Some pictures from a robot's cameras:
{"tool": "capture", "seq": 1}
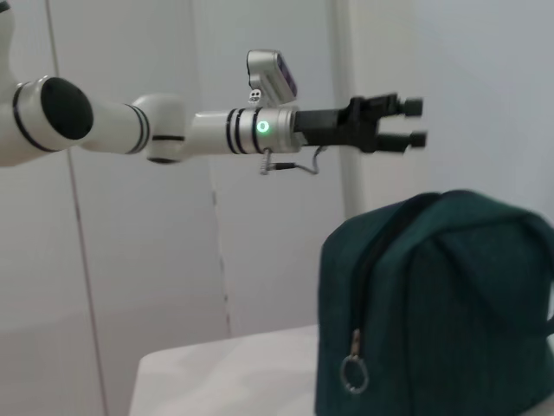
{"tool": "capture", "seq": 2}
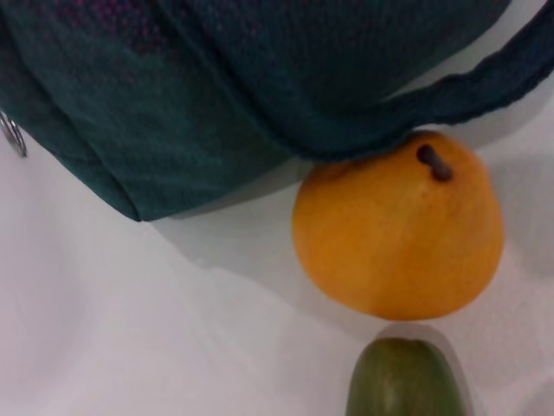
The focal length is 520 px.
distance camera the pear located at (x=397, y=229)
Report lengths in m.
0.17 metres.

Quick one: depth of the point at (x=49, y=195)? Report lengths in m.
0.25 metres.

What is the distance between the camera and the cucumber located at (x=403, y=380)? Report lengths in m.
0.18 metres.

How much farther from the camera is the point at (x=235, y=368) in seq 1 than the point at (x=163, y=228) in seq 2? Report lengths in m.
0.42 metres.

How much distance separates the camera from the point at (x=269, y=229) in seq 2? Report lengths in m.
0.23 metres.

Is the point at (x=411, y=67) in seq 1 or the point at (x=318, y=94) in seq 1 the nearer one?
The point at (x=411, y=67) in seq 1.

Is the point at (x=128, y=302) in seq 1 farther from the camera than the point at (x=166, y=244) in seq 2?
Yes.

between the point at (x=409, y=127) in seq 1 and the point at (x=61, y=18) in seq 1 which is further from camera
The point at (x=61, y=18) in seq 1.

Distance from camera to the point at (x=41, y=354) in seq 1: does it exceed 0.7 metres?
Yes.

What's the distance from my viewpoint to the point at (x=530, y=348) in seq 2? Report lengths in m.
0.20 metres.

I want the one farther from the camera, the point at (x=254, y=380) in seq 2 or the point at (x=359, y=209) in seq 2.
The point at (x=254, y=380) in seq 2.

